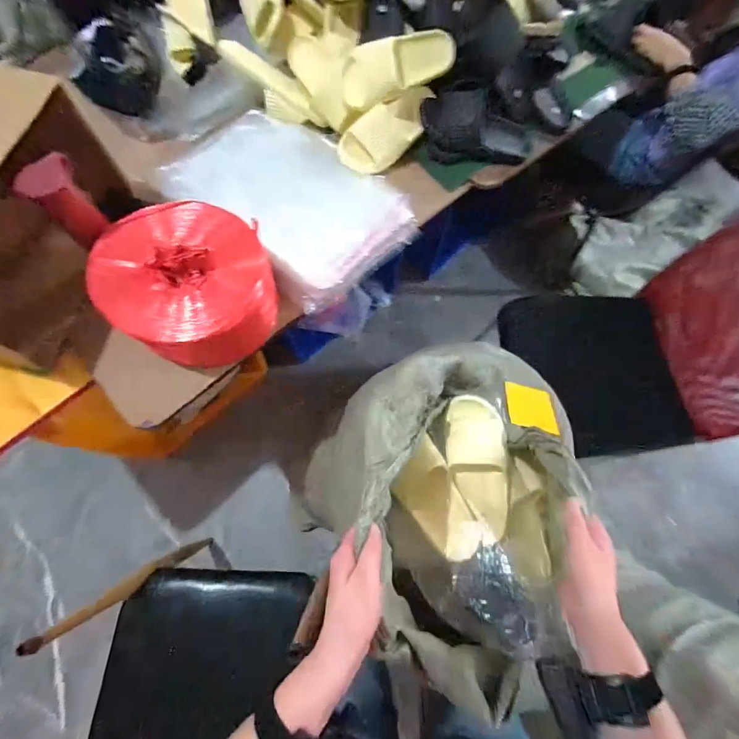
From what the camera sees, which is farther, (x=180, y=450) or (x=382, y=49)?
(x=180, y=450)

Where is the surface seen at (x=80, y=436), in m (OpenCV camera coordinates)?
(-0.795, 0.184, 1.045)

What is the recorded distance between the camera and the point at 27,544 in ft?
4.042

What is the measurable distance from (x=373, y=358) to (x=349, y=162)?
84.5cm

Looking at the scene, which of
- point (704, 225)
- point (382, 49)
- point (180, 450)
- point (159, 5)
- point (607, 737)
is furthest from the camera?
point (704, 225)

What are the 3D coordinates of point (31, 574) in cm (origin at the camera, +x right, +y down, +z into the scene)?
(-108.1, 65.5, 121.7)

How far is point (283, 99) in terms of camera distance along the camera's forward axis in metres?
0.849

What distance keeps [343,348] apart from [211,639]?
0.984 m

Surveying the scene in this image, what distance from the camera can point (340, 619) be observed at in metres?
0.347

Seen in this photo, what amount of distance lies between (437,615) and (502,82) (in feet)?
3.489

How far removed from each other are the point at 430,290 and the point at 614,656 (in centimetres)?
130.4

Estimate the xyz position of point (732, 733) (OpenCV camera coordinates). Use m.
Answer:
(0.708, 0.710, 0.743)

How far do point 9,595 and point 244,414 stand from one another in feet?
2.939

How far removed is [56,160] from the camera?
57.2 cm

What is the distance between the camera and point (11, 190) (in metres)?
0.557

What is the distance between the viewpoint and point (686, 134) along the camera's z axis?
103.2 centimetres

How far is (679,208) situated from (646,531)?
1429 mm

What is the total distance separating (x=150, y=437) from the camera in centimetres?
119.9

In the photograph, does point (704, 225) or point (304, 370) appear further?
point (704, 225)

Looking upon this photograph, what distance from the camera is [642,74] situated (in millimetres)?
1066

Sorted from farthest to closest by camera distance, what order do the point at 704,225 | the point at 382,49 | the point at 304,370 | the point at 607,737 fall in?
the point at 704,225 > the point at 304,370 > the point at 382,49 > the point at 607,737

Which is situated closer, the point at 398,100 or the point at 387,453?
the point at 387,453

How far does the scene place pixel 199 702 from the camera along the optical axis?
0.754m
